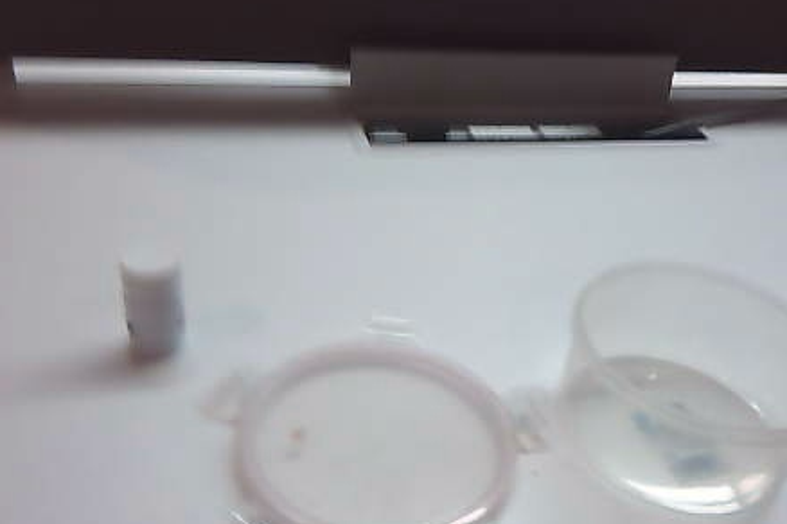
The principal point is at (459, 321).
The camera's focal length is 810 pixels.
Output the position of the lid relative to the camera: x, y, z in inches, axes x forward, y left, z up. (18.0, 1.9, -2.9)
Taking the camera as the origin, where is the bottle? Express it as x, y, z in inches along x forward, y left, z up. (18.7, 7.1, 0.4)
